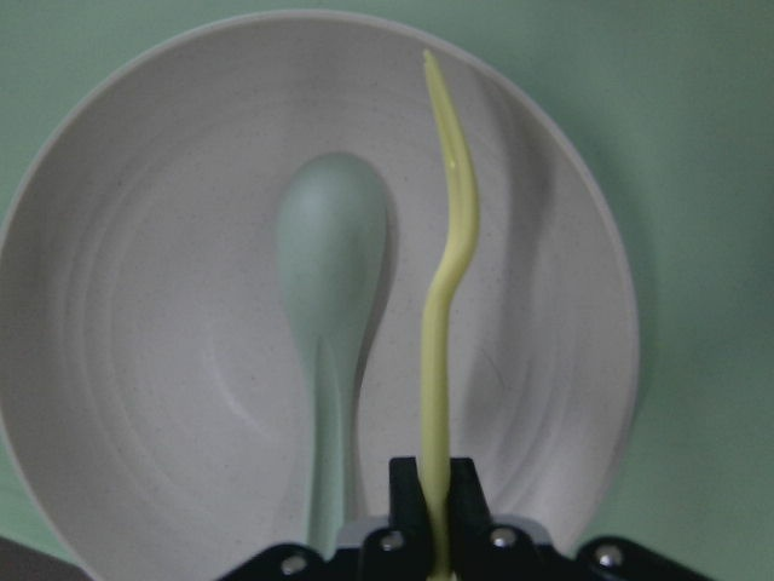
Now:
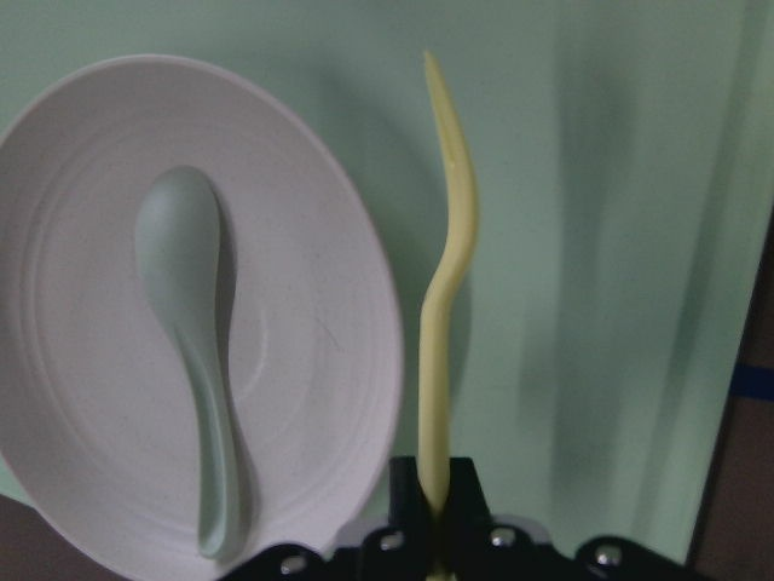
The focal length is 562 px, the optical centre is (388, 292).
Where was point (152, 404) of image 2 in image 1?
[238, 426]
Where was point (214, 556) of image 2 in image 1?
out of view
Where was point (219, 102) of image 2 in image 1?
[421, 91]
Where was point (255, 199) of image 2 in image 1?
[433, 206]
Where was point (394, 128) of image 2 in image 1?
[605, 162]
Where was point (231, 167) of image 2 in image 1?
[409, 166]
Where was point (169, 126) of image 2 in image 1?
[337, 103]
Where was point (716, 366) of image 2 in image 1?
out of view
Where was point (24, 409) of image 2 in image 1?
[60, 419]
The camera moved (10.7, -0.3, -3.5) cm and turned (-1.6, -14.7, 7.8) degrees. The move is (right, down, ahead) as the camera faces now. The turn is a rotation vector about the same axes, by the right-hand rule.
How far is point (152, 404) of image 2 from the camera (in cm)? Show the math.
Match in image 1: (238, 426)
Lens distortion: small
With the camera's turn undone = (238, 426) rotated by (1.6, 14.7, -7.8) degrees = (403, 415)
Shift in x = 403 − 152 = 251 px
Pixels from centre = 403 − 388 = 15 px
Depth = (focal length × move right − pixels from centre × move ahead) ÷ shift = (562 × 10.7 − 15 × (-3.5)) ÷ 251 = (6013.4 − (-52.5)) ÷ 251 = 6065.9 ÷ 251 = 24.2 cm
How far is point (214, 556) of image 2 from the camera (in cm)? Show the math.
Match in image 1: out of view, so can't triangulate
Depth by eye ≈ 21.9 cm
